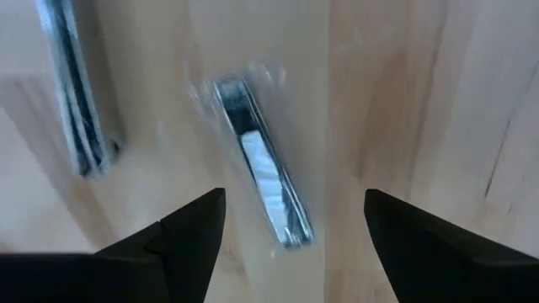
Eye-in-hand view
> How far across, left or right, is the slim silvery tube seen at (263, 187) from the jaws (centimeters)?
The TCP must translate sideways to align with the slim silvery tube seen at (263, 187), by 1.4 centimeters to the left.
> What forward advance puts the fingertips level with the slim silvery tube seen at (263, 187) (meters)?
Along the gripper's pointing direction, the slim silvery tube seen at (263, 187) lies ahead of the fingertips by 0.007 meters.
